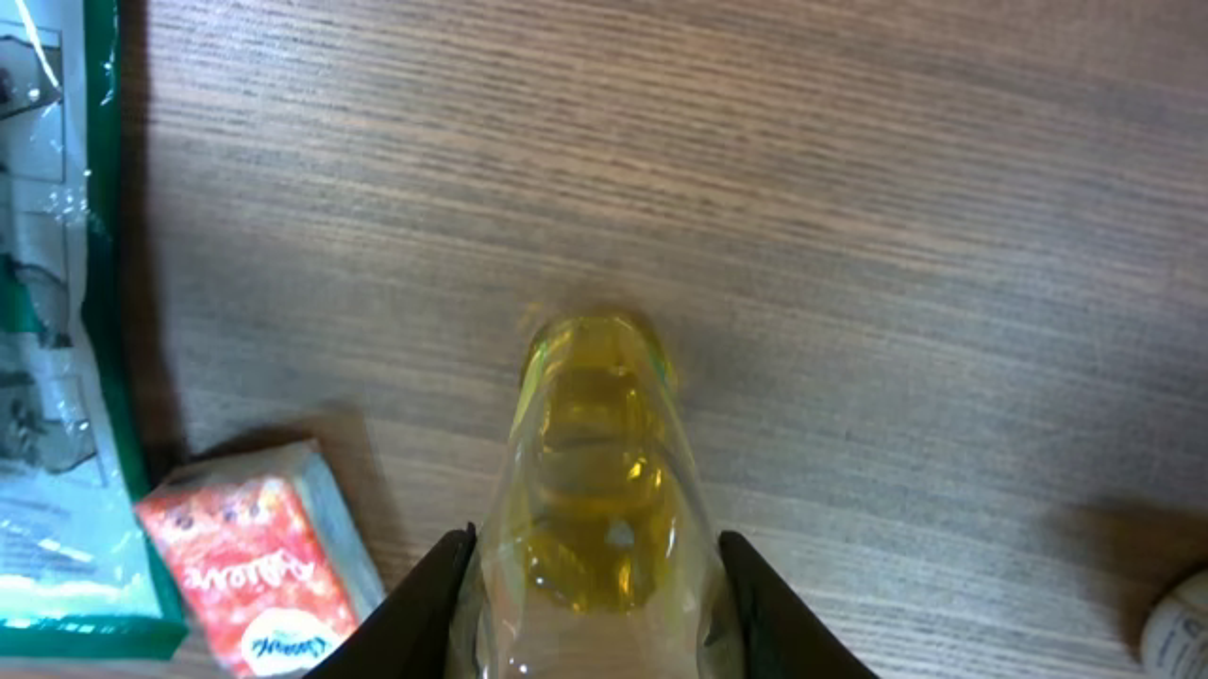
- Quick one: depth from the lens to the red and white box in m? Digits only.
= 0.188
